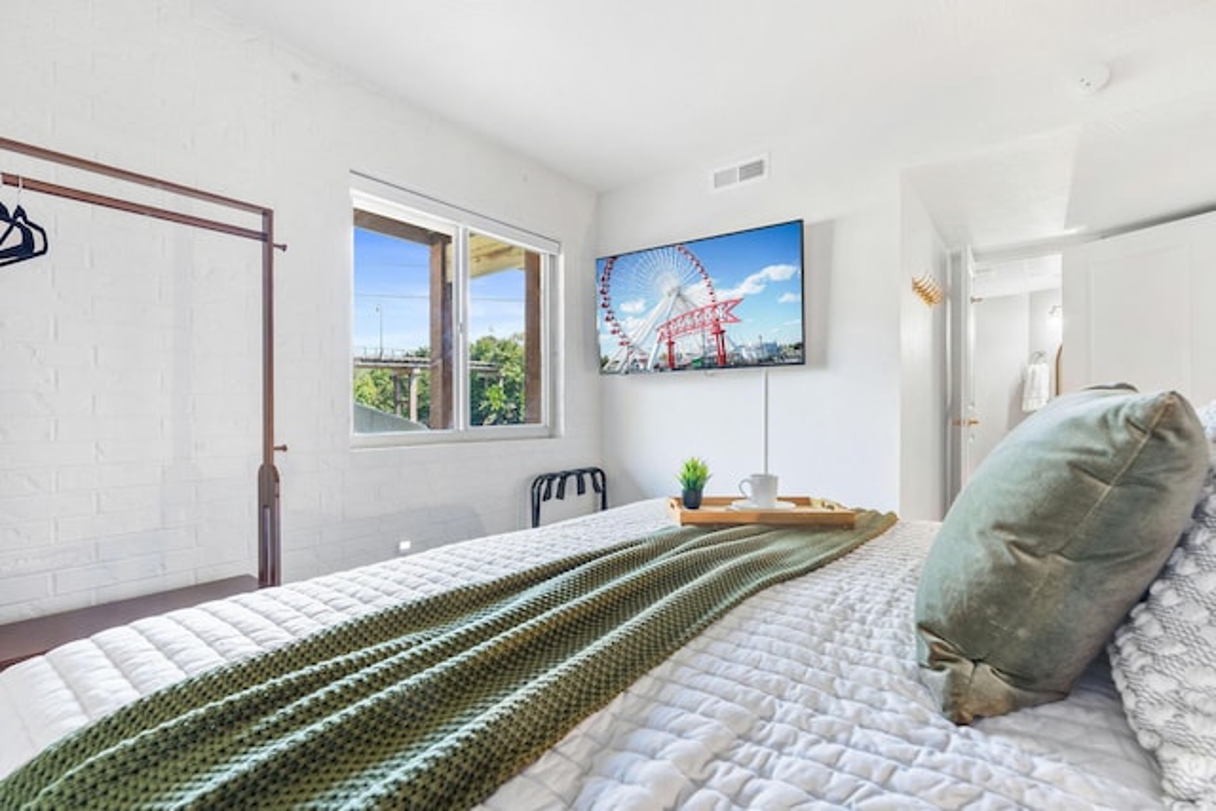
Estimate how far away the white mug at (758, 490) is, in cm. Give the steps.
Endpoints: (740, 489), (778, 489)
Actual size ~ 12.4 cm
Apparent size = 778 - 740 = 38 px
Focal length ~ 570 px
Distance = focal length * actual size / apparent size = 570 * 12.4 / 38 = 186.0 cm
